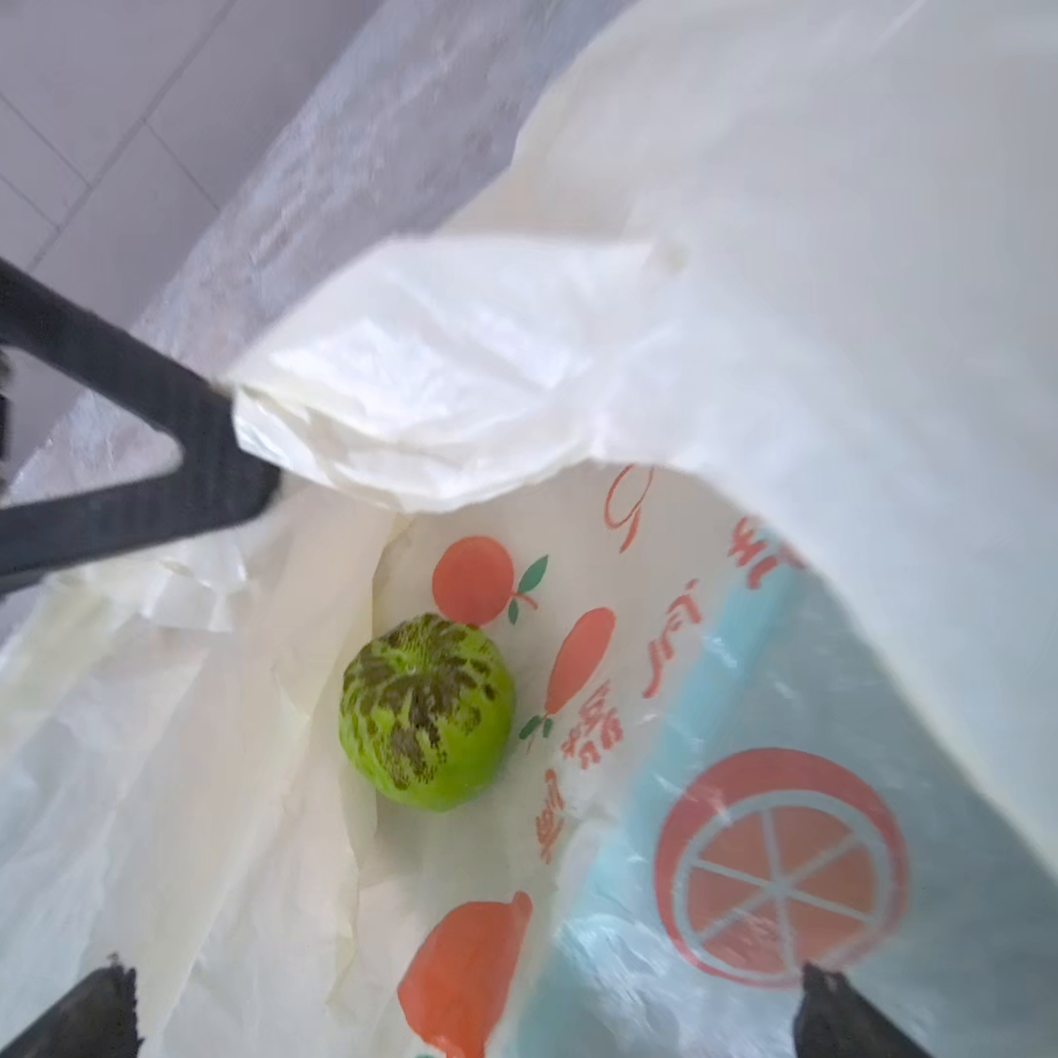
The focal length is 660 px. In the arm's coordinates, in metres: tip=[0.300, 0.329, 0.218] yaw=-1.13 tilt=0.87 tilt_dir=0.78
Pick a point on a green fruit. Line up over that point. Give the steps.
Green fruit: at (425, 729)
Going straight down, the gripper lands at: (647, 907)
Offset right in the picture ≈ -0.059 m
Offset up in the picture ≈ 0.055 m
Picture right, in the arm's axes = (cos(yaw), sin(yaw)) = (cos(-1.13), sin(-1.13)) = (0.427, -0.904)
Picture up, in the arm's axes = (-sin(yaw), cos(yaw)) = (0.904, 0.427)
Move = offset right · picture right + offset up · picture up = -0.059 · (0.427, -0.904) + 0.055 · (0.904, 0.427) = (0.025, 0.077) m
Target = tip + move = (0.300, 0.329) + (0.025, 0.077) = (0.325, 0.406) m
Length of the move = √(0.025² + 0.077²) = 0.081 m
Lined up before the move (within 0.02 m)? 0.081 ≥ 0.02, so no
